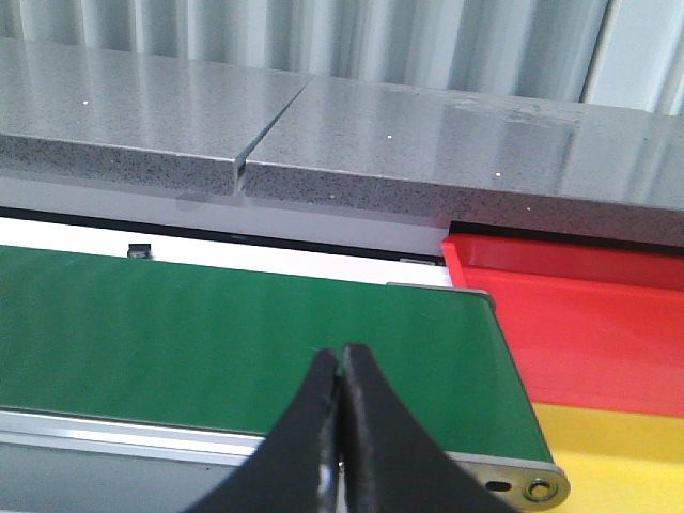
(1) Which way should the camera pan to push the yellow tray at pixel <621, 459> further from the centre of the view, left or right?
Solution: left
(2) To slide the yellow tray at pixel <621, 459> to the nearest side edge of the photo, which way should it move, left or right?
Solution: right
